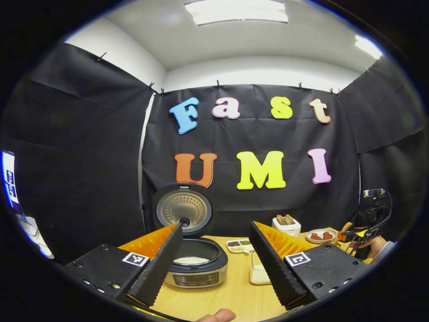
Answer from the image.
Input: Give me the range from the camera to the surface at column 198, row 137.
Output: 41.1 inches
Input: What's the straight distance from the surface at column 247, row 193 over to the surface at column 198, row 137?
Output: 22.6 inches
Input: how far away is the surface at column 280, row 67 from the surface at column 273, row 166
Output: 50.1 inches
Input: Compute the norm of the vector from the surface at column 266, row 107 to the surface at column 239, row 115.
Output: 9.5 inches
